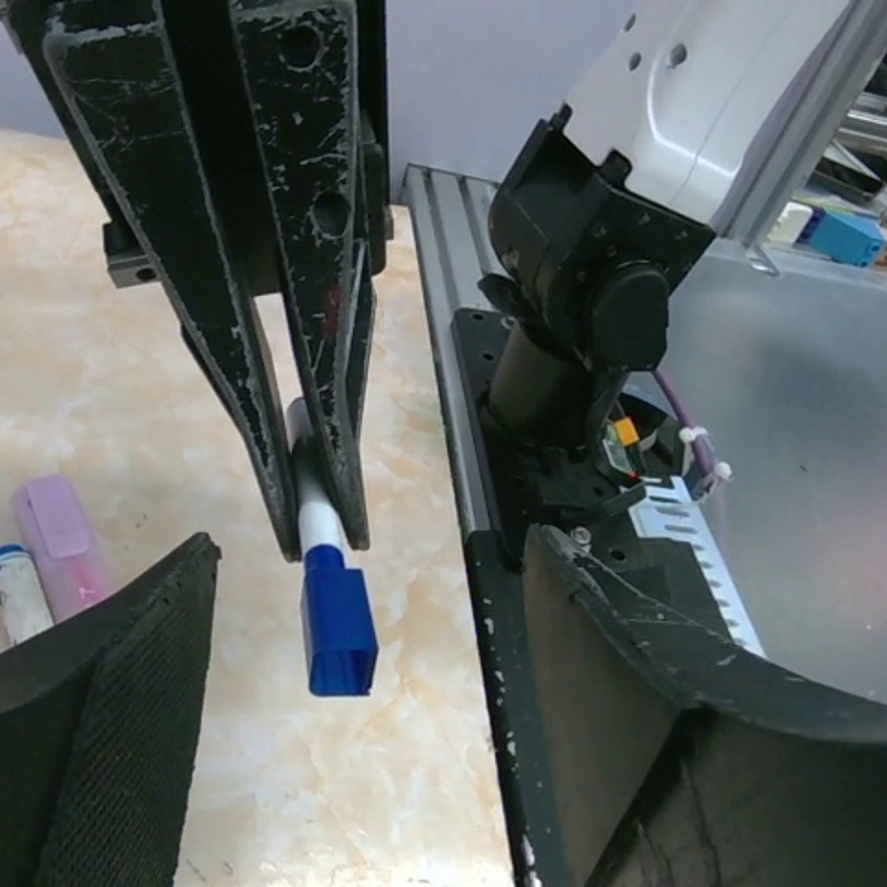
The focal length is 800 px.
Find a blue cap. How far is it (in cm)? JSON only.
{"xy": [337, 618], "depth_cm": 15.2}
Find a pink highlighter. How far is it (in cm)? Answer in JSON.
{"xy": [48, 512], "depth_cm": 30.3}
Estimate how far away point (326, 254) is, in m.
0.167
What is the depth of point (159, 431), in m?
0.373
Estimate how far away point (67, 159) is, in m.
0.541
